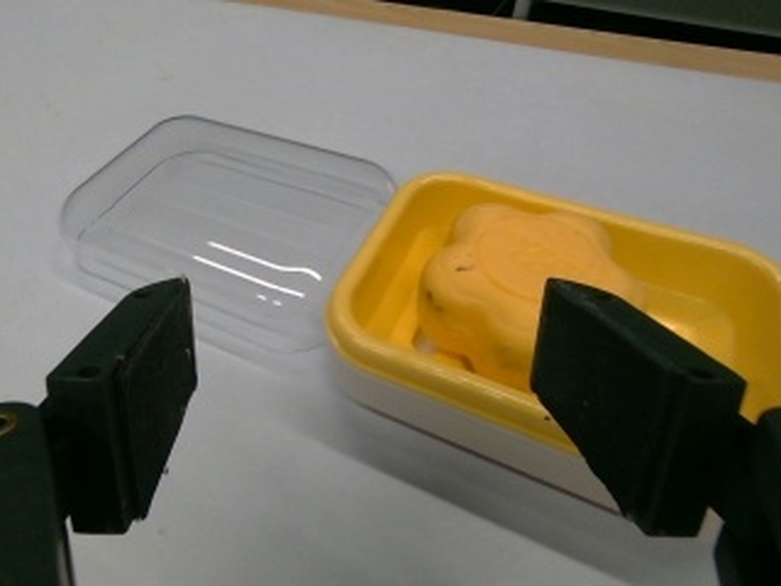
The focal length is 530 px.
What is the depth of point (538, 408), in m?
0.135
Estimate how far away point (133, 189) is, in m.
0.261
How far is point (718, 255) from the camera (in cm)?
17.1
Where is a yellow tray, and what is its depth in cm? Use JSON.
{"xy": [728, 299], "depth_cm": 17.3}
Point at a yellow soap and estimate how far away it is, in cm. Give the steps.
Location: (511, 247)
Edge pixels: (436, 343), (598, 225)
Size in the image = √((598 − 436)² + (343 − 225)²) = 200 px
True size ≈ 6.5 cm
Depth = focal length × true size ÷ size in the image = 530 × 6.5 ÷ 200 = 17.2 cm
